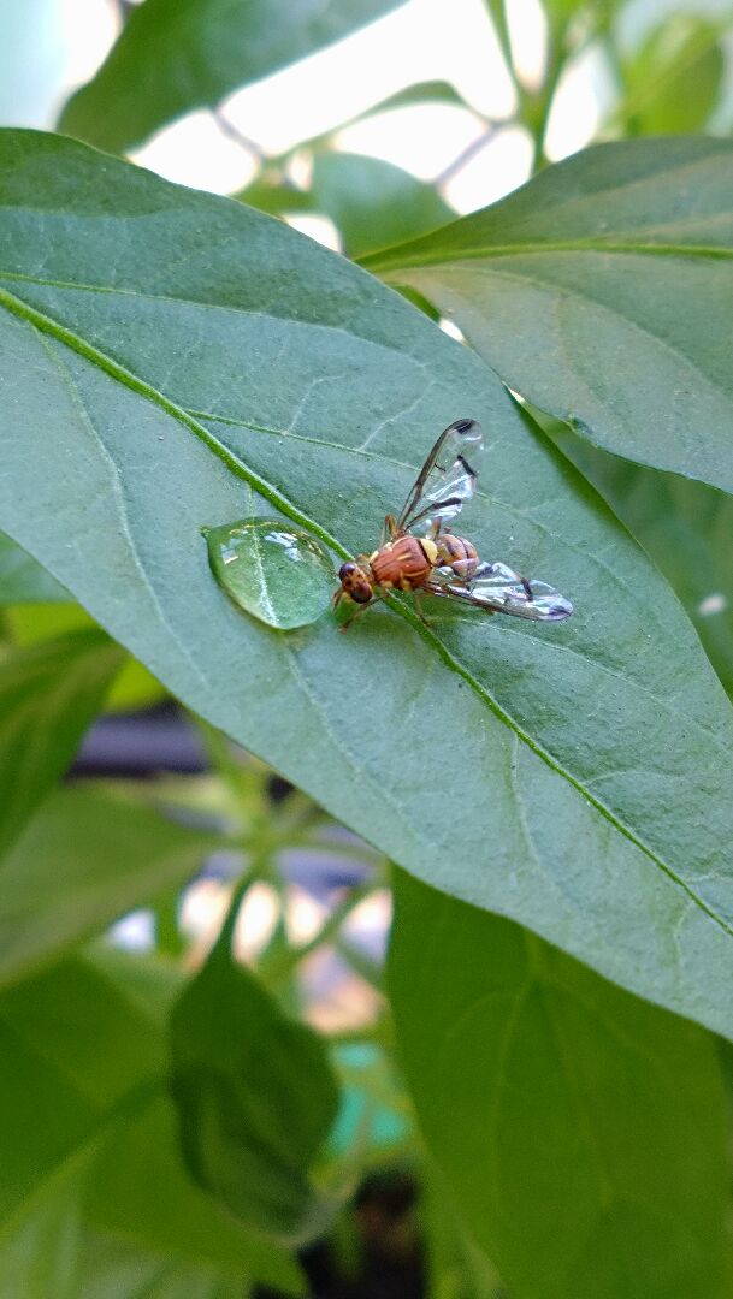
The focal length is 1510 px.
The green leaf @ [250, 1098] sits 5.0 in from the camera.
